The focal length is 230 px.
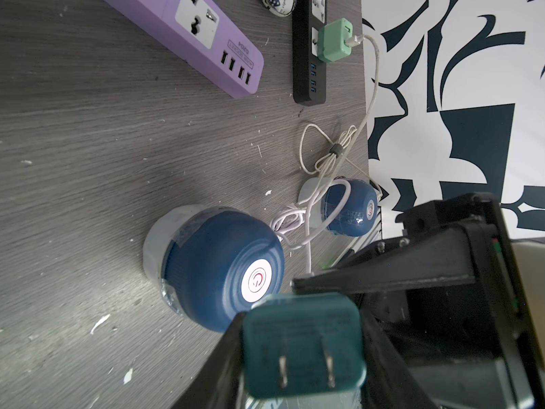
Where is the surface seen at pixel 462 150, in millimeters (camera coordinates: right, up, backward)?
(460, 122, -499)

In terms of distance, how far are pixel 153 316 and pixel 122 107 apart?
0.181 m

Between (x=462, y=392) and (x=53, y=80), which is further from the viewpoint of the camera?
(x=53, y=80)

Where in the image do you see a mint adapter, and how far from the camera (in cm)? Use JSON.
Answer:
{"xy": [334, 40], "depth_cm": 33.1}

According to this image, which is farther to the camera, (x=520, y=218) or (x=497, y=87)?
(x=520, y=218)

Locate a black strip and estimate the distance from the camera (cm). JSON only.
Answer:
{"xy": [308, 67], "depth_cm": 32.4}

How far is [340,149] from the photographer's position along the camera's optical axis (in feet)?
1.379

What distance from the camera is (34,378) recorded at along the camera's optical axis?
0.189 meters

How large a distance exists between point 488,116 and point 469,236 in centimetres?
56.3

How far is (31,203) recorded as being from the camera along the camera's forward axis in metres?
0.176

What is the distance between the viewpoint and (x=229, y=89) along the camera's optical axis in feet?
0.844

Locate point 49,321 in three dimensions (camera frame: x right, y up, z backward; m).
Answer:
(-0.160, -0.079, -0.190)

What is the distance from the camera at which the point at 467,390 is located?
0.080 m

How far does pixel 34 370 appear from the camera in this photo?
0.188 meters

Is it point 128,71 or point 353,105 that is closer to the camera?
point 128,71

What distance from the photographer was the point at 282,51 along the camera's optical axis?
0.320 m

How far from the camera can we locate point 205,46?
21.3 centimetres

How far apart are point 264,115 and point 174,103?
0.117 m

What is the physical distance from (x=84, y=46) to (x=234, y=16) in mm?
156
